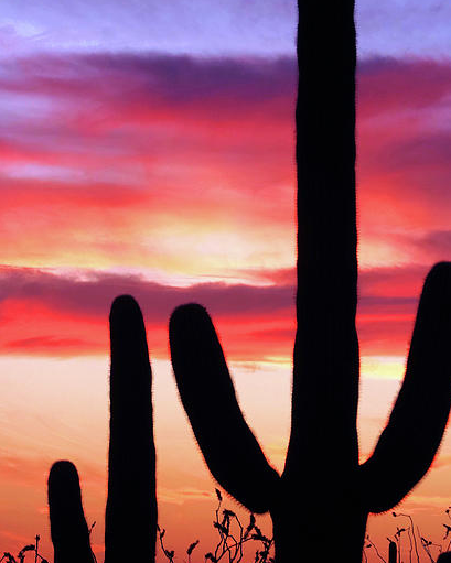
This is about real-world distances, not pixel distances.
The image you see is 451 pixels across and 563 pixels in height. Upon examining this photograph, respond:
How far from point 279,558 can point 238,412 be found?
874mm

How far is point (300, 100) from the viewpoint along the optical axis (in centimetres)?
741

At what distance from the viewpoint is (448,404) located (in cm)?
709

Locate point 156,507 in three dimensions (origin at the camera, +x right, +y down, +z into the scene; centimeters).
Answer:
(-47, 155, 840)

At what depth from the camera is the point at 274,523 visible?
7.29 metres

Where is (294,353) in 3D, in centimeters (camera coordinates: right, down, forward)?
(41, 42, 718)

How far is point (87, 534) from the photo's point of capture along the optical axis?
8631mm

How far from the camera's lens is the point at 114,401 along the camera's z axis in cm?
847

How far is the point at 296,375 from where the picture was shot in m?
7.18

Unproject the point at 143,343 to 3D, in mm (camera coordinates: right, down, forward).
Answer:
(-569, 430, 8496)

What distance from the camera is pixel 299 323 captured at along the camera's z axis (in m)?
7.16

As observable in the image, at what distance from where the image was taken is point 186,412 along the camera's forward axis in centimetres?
740

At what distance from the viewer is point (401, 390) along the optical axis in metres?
7.14
